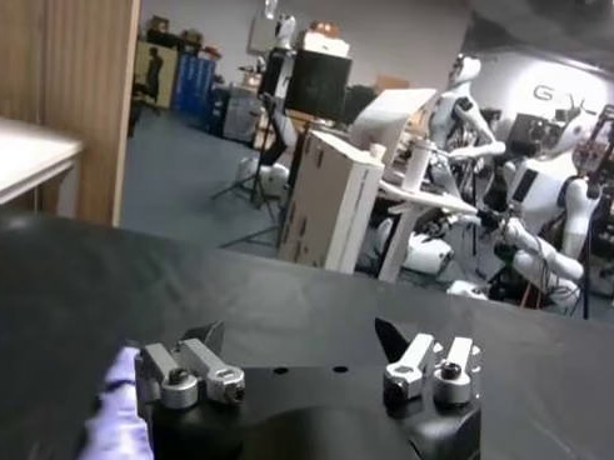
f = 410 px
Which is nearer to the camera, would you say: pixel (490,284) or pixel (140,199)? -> Pixel (490,284)
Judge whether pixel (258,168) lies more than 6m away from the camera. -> No
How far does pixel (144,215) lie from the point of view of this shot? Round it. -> 2.8m
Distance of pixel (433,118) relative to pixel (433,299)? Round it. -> 2.6m
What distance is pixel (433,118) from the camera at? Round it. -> 3.0m
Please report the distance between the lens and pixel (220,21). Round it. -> 6.6m
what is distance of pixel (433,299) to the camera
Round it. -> 0.7m
